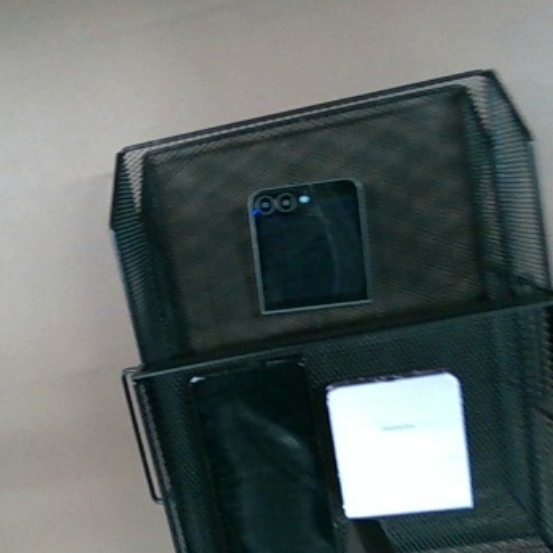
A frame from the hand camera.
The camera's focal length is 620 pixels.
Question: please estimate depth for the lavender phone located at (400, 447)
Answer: 35.9 cm

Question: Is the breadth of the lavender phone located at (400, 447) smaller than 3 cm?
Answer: no

